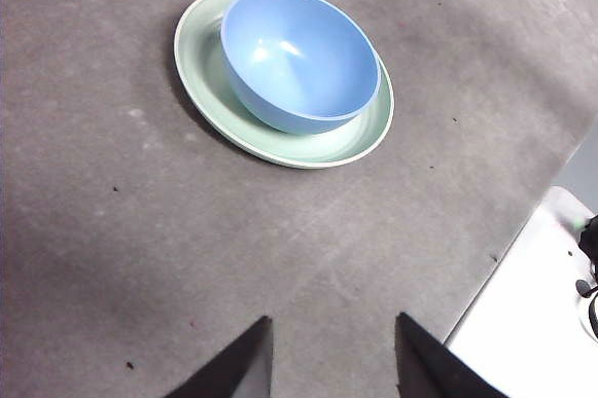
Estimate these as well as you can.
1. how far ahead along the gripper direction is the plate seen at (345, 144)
12.5in
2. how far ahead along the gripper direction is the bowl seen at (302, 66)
14.3in
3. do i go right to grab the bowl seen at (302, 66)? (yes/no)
no
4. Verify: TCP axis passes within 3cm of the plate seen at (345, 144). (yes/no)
yes
